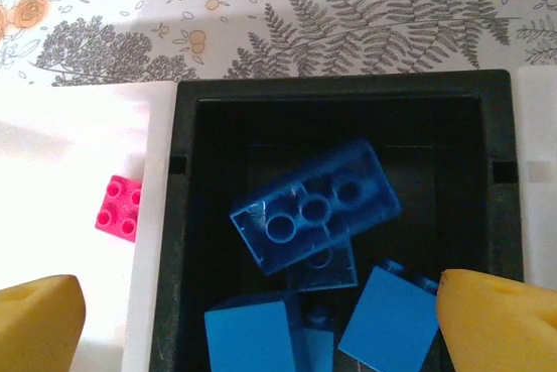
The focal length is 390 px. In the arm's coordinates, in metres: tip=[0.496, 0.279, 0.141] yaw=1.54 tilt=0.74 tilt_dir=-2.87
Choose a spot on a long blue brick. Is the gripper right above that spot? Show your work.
Long blue brick: at (315, 212)
Going straight down, the gripper lands at: (312, 270)
Offset right in the image ~ 0.005 m
Offset up in the image ~ 0.025 m
Image right, in the arm's axes = (cos(yaw), sin(yaw)) = (cos(1.54), sin(1.54)) = (0.031, 1.000)
Image up, in the arm's axes = (-sin(yaw), cos(yaw)) = (-1.000, 0.031)
Move = offset right * image right + offset up * image up = 0.005 * (0.031, 1.000) + 0.025 * (-1.000, 0.031) = (-0.025, 0.006) m
Target = tip + move = (0.496, 0.279) + (-0.025, 0.006) = (0.471, 0.285) m
Distance to move = sqrt((-0.025)**2 + 0.006**2) = 0.026 m
Lined up (within 0.02 m)? 0.026 >= 0.02, so no
